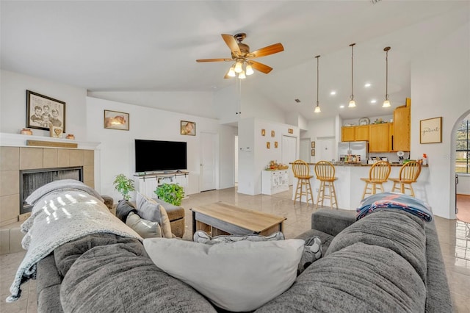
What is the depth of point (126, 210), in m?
1.864
